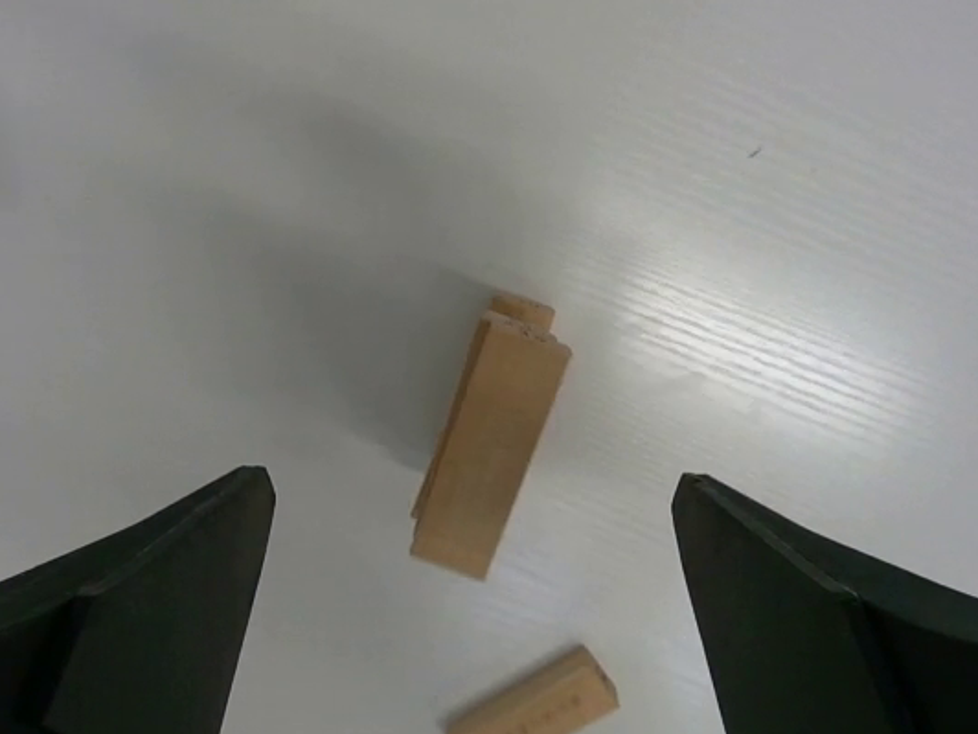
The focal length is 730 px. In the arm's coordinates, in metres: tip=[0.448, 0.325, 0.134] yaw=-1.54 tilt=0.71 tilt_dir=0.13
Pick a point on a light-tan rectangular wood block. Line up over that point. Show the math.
Light-tan rectangular wood block: pixel (567, 694)
Where the gripper would land: (484, 432)
Error right in the picture ≈ 0.027 m
Error up in the picture ≈ -0.130 m
Picture right, in the arm's axes = (cos(yaw), sin(yaw)) = (cos(-1.54), sin(-1.54)) = (0.031, -1.000)
Picture up, in the arm's axes = (-sin(yaw), cos(yaw)) = (1.000, 0.031)
Move = error right · picture right + error up · picture up = 0.027 · (0.031, -1.000) + (-0.130) · (1.000, 0.031) = (-0.129, -0.031) m
Goal = tip + move = (0.448, 0.325) + (-0.129, -0.031) = (0.319, 0.294) m
Length of the move = √((-0.129)² + (-0.031)²) = 0.133 m
Lined up before moving (within 0.02 m)? 0.133 ≥ 0.02, so no
